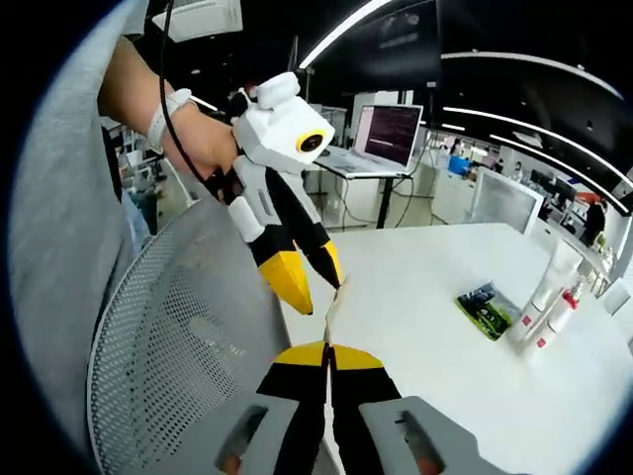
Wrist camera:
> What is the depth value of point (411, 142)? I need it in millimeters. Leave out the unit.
581
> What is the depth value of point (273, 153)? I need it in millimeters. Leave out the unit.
150
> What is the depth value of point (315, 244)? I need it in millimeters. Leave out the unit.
197
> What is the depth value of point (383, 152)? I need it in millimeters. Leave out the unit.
701
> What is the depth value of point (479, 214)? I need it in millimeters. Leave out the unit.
1045
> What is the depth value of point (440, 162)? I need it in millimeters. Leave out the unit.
2593
